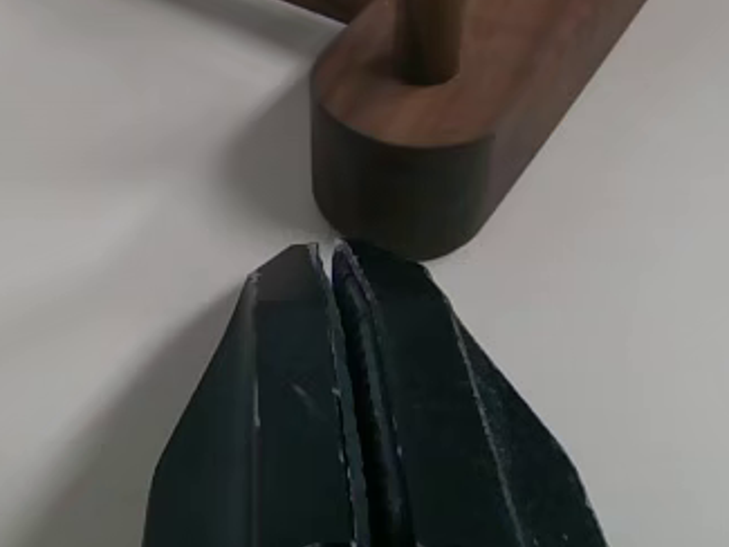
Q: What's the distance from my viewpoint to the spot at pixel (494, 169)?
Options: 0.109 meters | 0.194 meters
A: 0.109 meters
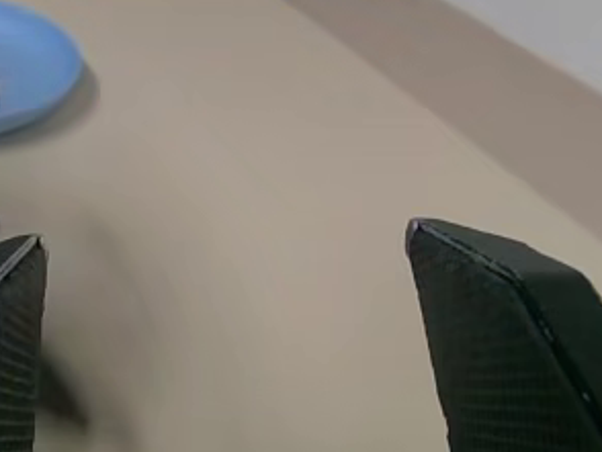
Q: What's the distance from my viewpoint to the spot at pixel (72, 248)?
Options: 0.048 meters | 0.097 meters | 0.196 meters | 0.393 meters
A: 0.393 meters
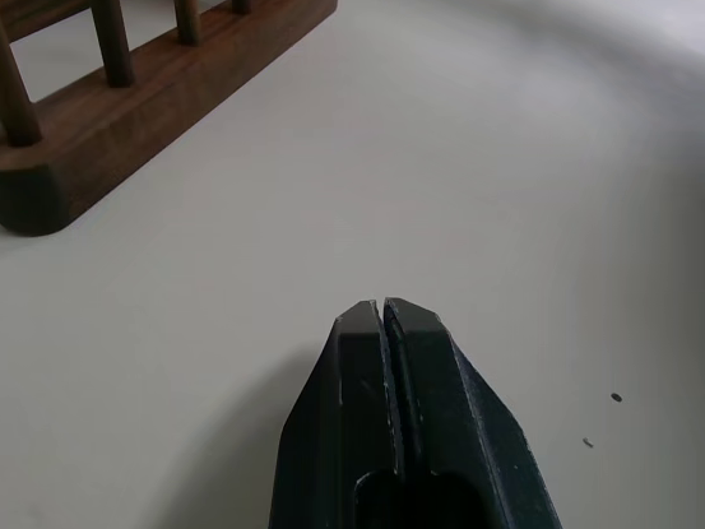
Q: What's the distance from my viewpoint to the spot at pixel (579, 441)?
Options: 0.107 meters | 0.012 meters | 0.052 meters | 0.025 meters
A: 0.107 meters
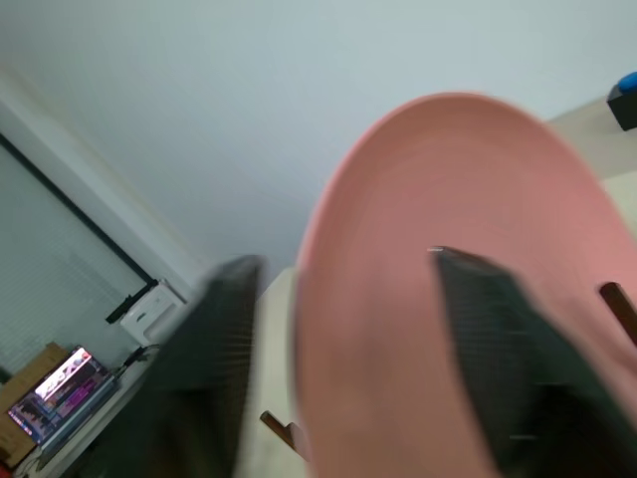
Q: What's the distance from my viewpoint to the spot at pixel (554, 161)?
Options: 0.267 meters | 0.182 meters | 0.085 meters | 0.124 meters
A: 0.182 meters
